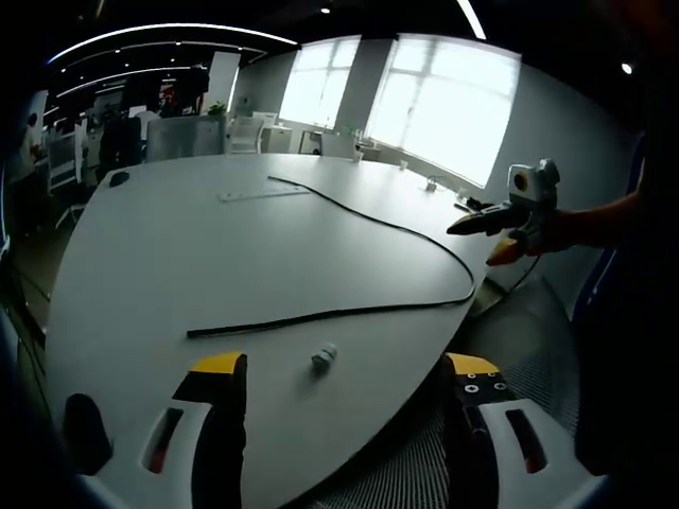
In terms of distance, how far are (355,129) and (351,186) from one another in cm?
285.3

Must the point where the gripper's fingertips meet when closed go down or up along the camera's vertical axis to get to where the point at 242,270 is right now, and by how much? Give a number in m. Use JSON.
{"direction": "up", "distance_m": 0.036}

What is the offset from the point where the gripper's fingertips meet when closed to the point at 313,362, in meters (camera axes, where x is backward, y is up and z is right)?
(-0.120, -0.062, -0.037)

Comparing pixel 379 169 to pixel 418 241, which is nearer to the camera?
pixel 418 241

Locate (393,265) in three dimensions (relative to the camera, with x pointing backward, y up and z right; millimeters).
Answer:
(-466, -19, 106)

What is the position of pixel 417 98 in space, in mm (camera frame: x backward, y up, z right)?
(-2407, 2183, 1027)

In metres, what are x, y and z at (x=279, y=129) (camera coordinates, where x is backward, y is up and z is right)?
(-3.359, 2.206, -1.104)

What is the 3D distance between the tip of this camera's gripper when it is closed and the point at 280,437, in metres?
0.14

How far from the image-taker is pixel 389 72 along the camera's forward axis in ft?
8.38

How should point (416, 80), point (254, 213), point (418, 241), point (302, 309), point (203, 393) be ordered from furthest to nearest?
point (416, 80), point (418, 241), point (254, 213), point (302, 309), point (203, 393)

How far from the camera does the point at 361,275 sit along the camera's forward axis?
1.340 feet

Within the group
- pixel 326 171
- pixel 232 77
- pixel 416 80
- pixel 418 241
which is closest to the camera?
pixel 418 241

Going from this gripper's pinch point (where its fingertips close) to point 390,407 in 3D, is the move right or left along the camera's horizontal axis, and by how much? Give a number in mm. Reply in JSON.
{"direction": "right", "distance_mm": 51}

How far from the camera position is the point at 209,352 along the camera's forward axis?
0.673 ft

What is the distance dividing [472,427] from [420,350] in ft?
0.87

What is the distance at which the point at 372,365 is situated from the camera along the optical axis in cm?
25.5

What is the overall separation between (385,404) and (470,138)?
9.430ft

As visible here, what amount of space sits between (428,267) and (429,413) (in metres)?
0.34

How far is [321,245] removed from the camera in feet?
1.50

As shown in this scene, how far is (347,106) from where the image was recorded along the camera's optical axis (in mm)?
3221

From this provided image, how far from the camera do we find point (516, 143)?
1664 mm

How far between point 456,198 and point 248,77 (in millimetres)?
6966

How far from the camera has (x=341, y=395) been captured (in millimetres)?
212

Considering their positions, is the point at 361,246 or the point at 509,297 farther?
the point at 361,246

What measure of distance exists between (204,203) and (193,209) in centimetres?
4.6

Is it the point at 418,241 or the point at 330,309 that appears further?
the point at 418,241

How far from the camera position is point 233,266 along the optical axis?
0.33 metres
